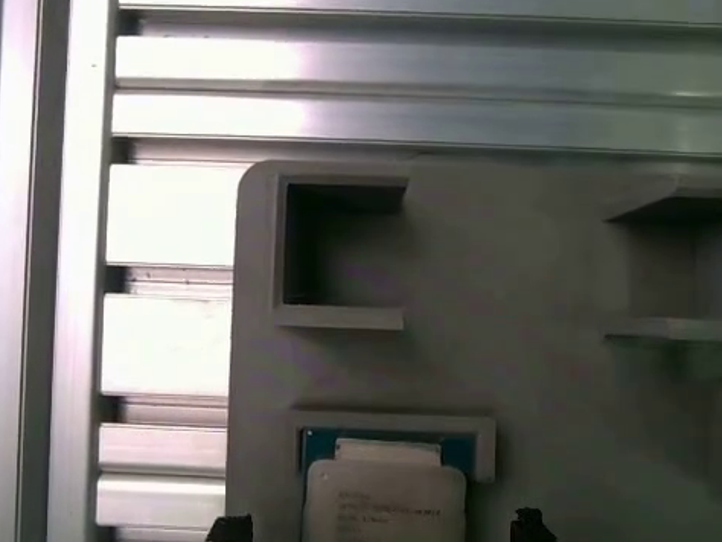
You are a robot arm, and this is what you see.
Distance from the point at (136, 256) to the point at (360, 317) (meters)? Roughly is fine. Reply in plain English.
The real-world distance between the point at (360, 317) and the point at (136, 256) is approximately 0.09 meters.

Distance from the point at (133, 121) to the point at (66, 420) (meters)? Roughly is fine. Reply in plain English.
The real-world distance between the point at (66, 420) and the point at (133, 121) is approximately 0.10 meters.

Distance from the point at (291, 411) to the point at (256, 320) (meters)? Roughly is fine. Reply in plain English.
The real-world distance between the point at (256, 320) and the point at (291, 411) is approximately 0.03 meters.

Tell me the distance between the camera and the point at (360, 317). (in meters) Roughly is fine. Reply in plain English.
The depth at the point at (360, 317) is 0.14 meters.

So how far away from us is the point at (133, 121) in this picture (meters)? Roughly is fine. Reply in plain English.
From the look of it, the point at (133, 121) is 0.19 meters from the camera.

